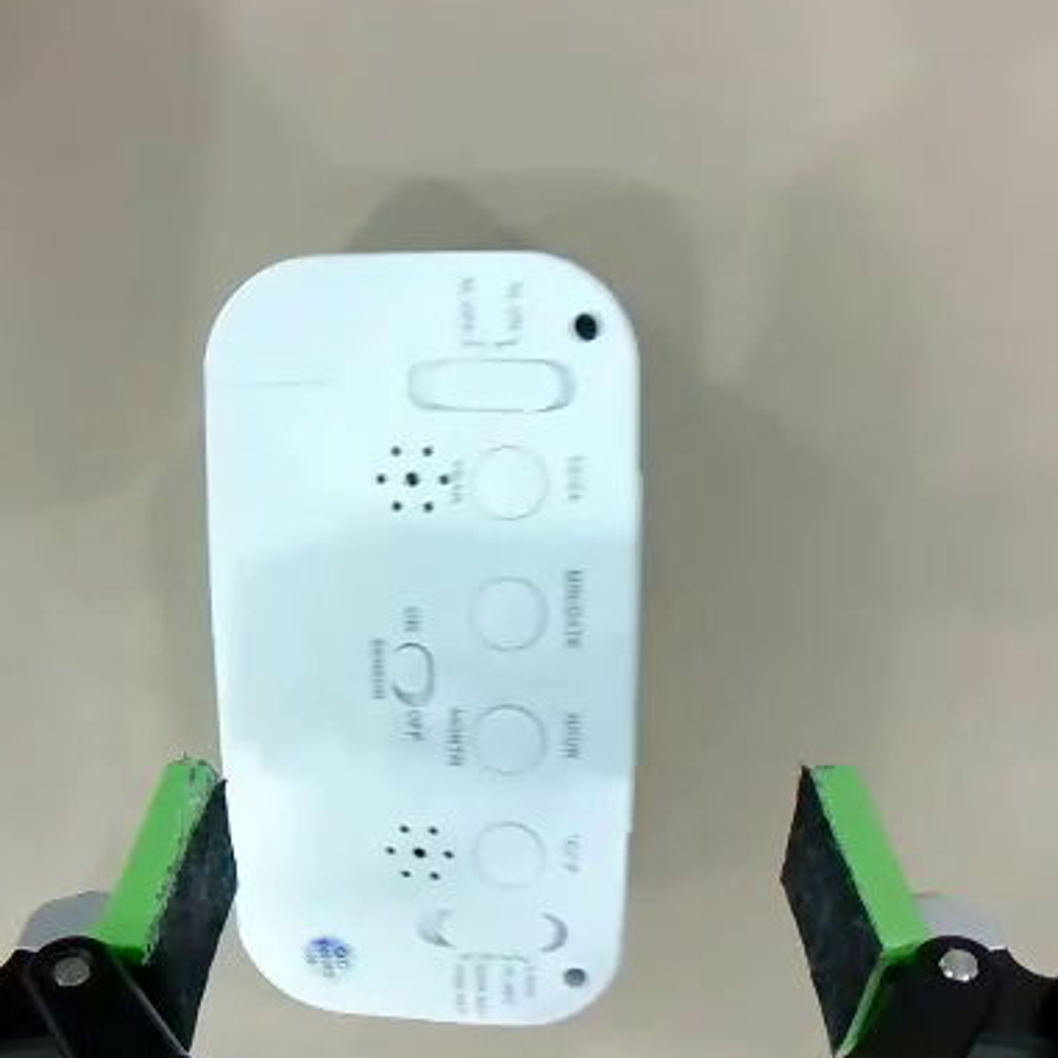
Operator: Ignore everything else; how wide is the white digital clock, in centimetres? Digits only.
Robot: 7.1
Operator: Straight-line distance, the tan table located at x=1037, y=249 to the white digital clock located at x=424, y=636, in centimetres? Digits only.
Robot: 14.9
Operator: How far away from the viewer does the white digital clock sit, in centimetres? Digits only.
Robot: 16.1
